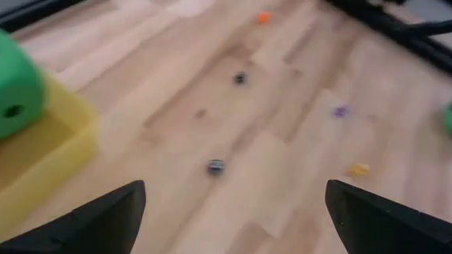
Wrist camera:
Find the gripper-frame vertical offset from the pointing axis to the bright green die near (1, 91). Answer: Up 23 mm
Along the gripper's pointing direction, how far is the fingertip plane from the bright green die near (1, 91)? Answer: 129 mm
State the lateral offset of the bright green die near (1, 91) with respect to the gripper tips. Answer: Left 198 mm
